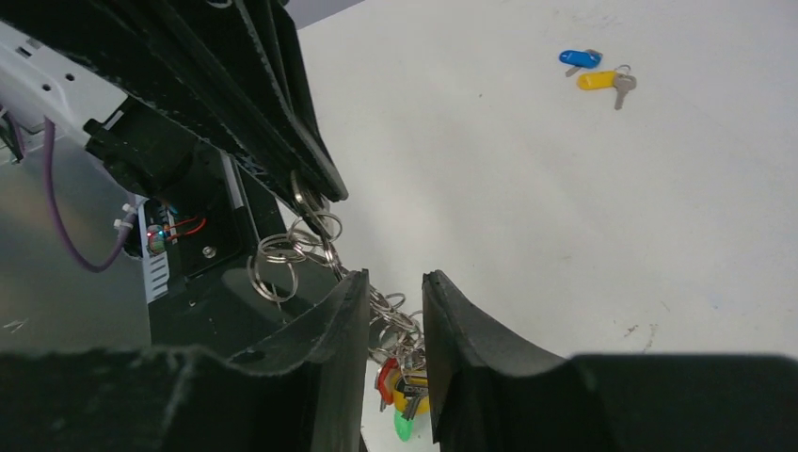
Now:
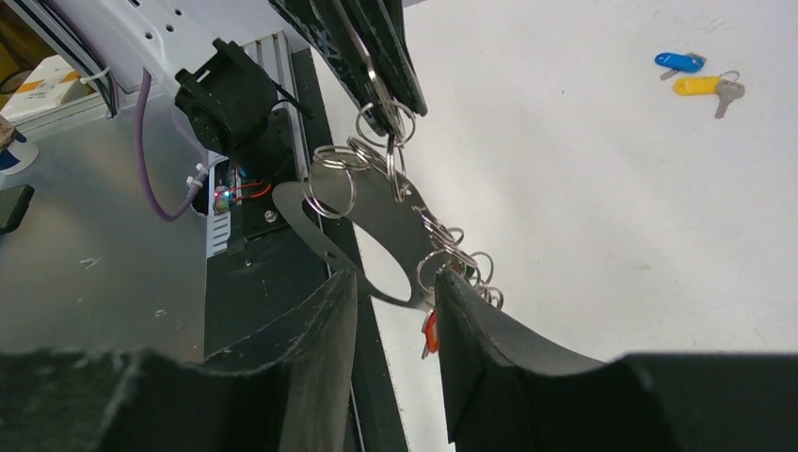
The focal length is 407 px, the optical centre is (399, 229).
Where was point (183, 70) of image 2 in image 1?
[92, 120]
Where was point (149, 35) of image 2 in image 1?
[46, 86]
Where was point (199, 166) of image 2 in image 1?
[125, 206]
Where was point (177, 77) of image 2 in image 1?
[85, 128]
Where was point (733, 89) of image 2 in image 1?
[627, 82]
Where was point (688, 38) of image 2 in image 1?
[585, 35]
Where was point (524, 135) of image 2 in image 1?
[449, 141]
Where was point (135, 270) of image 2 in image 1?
[70, 327]
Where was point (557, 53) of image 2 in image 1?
[471, 57]
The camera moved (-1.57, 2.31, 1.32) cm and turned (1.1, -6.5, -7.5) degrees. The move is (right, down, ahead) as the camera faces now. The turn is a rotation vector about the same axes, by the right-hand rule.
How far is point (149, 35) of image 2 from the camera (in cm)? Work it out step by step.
Match in image 1: (46, 86)
Lens distortion: small
Without the rotation = (46, 86) rotated by (-1.1, 6.5, 7.5) degrees = (140, 68)
Disparity in y = 68 - 35 = 33 px
Pixels from centre = 68 - 229 = -161 px
Depth = (focal length * move down - pixels from centre * move ahead) / disparity = (407 * 2.31 - (-161) * 1.32) / 33 = (940.17 - (-212.52)) / 33 = 1152.69 / 33 = 34.9 cm
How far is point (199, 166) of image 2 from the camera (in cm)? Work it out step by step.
Match in image 1: (125, 206)
Lens distortion: small
Without the rotation = (125, 206) rotated by (-1.1, 6.5, 7.5) degrees = (192, 185)
Disparity in y = 185 - 166 = 19 px
Pixels from centre = 185 - 229 = -44 px
Depth = (focal length * move down - pixels from centre * move ahead) / disparity = (407 * 2.31 - (-44) * 1.32) / 19 = (940.17 - (-58.08)) / 19 = 998.25 / 19 = 52.5 cm
